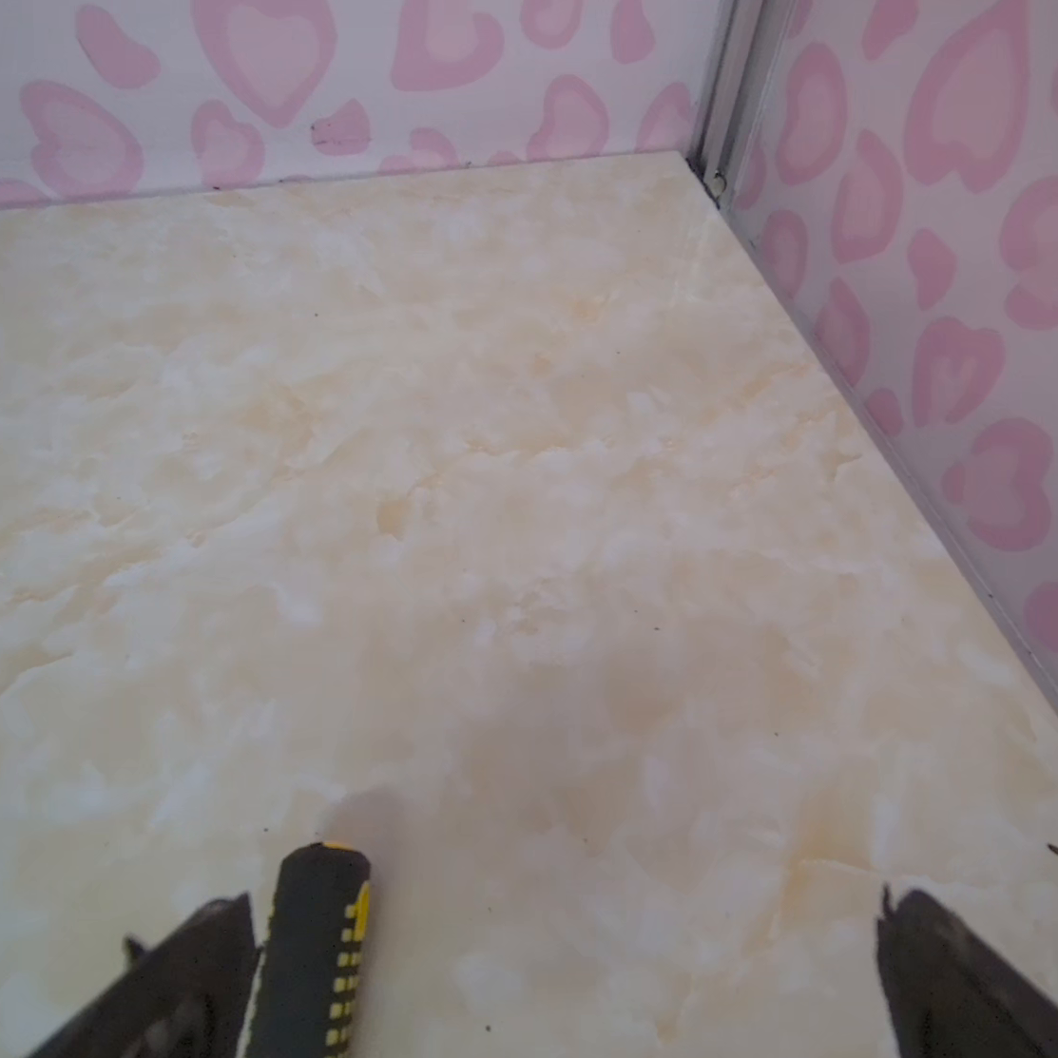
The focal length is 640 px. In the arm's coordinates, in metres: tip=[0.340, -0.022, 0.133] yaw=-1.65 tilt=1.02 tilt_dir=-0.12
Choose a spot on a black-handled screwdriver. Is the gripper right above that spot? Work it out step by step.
Black-handled screwdriver: at (310, 975)
Where the gripper would land: (529, 966)
Offset right in the image: about -0.062 m
Offset up in the image: about -0.002 m
Image right, in the arm's axes = (cos(yaw), sin(yaw)) = (cos(-1.65), sin(-1.65)) = (-0.079, -0.997)
Image up, in the arm's axes = (-sin(yaw), cos(yaw)) = (0.997, -0.079)
Move = offset right * image right + offset up * image up = -0.062 * (-0.079, -0.997) + (-0.002) * (0.997, -0.079) = (0.003, 0.062) m
New position = tip + move = (0.340, -0.022) + (0.003, 0.062) = (0.343, 0.040) m
Length of the move = sqrt(0.003^2 + 0.062^2) = 0.062 m
Lined up (within 0.02 m)? 0.062 >= 0.02, so no
